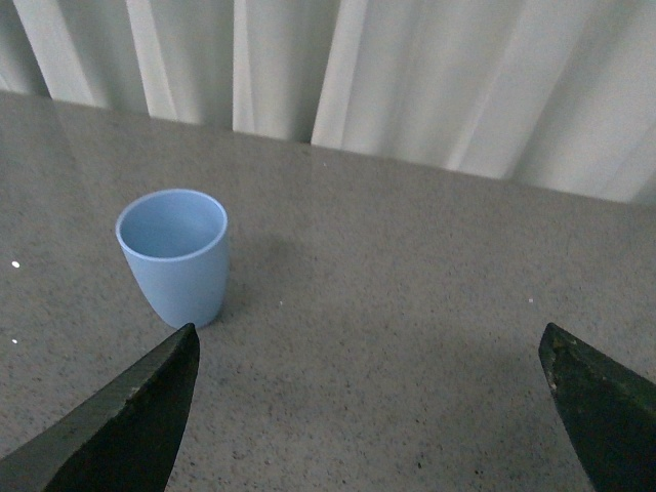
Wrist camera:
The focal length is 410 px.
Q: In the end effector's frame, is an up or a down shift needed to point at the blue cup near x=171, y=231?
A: down
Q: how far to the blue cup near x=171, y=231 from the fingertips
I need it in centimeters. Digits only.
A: 27.3
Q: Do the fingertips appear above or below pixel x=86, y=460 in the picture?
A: above
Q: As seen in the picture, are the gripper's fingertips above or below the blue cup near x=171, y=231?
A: below
